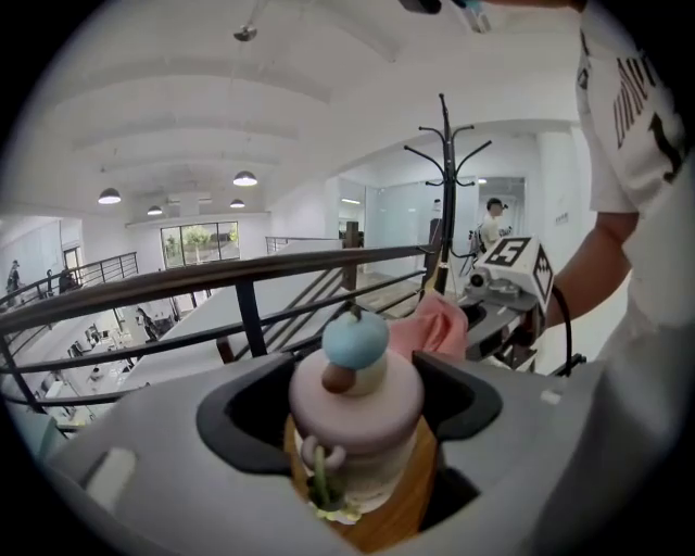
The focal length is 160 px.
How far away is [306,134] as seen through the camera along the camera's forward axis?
279.5 centimetres

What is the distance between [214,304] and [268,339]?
801 mm

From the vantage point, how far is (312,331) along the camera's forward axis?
7.995ft

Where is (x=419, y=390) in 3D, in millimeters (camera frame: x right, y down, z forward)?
(34, 56, 66)

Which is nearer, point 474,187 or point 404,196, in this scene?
point 474,187

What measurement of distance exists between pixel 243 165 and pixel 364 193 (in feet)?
11.815

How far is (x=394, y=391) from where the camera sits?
0.214 feet

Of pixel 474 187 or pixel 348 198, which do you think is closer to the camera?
pixel 474 187

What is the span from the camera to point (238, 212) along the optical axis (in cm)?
530.7

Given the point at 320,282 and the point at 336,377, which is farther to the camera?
the point at 320,282

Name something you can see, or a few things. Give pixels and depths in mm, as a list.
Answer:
- cloth [441, 325]: 135 mm

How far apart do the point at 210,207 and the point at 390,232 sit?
6.016m

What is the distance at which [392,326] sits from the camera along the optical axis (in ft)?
0.545

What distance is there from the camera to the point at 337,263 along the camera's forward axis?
71.0 cm

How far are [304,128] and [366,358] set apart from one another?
434.8 centimetres

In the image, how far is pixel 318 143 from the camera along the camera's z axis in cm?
258.3

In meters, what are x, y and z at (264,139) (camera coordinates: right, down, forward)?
(-1.992, -3.151, 2.883)

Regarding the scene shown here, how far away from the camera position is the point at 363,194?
13.325 feet
